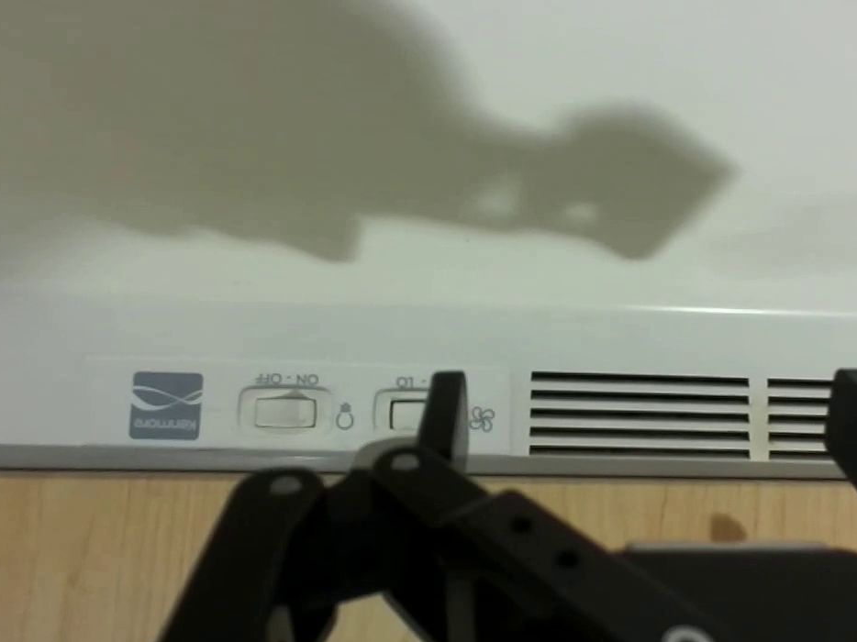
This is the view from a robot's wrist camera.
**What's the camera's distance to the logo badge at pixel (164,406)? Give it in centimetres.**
Roughly 23 centimetres

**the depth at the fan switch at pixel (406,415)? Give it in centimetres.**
Roughly 24 centimetres

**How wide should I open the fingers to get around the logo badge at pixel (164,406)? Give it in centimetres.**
Roughly 2 centimetres

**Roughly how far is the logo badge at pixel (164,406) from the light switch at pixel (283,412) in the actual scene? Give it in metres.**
Roughly 0.04 metres

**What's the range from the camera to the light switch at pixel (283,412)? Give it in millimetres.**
Roughly 233 millimetres

